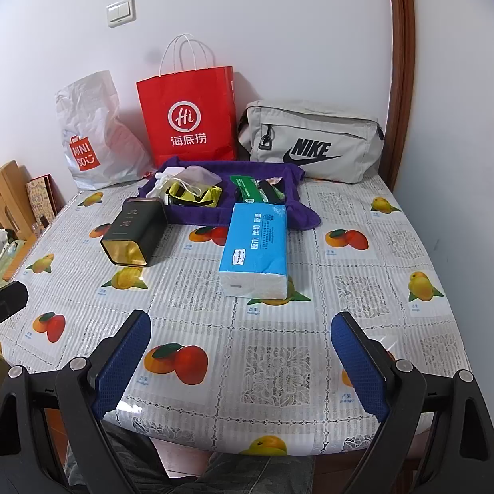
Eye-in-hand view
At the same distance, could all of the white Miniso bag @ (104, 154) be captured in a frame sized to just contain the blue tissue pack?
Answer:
No
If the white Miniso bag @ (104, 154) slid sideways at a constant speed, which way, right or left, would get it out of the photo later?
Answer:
Right
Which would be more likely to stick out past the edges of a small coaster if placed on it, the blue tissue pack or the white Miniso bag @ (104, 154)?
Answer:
The white Miniso bag
